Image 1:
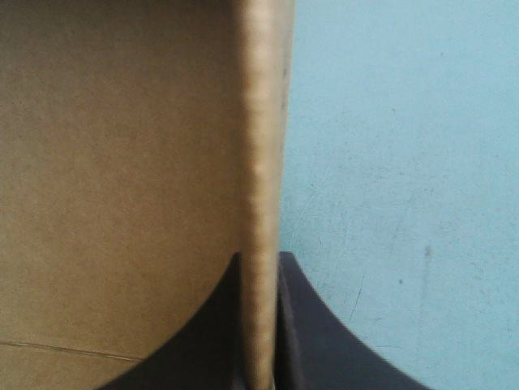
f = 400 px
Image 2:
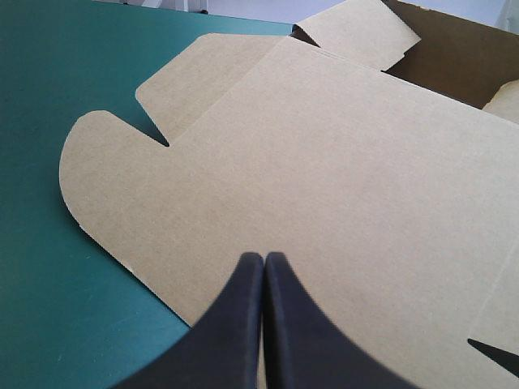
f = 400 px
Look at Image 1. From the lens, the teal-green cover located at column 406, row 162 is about 39.7 centimeters away.
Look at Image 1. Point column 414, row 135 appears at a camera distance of 40.6 centimeters.
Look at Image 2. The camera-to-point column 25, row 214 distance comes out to 32.8 centimeters.
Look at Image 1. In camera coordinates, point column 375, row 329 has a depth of 34.4 centimeters.
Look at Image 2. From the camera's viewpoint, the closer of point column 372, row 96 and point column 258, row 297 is point column 258, row 297.
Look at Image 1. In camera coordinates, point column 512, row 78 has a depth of 42.2 centimeters.
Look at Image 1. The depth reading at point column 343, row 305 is 35.2 centimeters.
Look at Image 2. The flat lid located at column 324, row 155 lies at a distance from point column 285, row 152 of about 3.3 centimeters.
